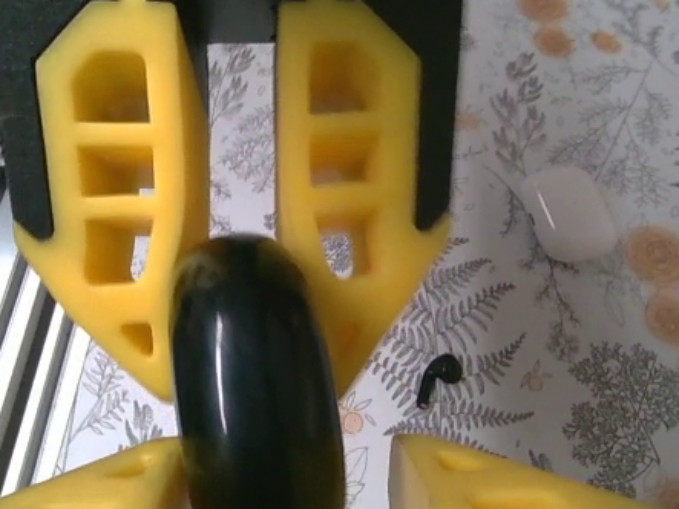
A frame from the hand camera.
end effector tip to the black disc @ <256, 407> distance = 0.027 m
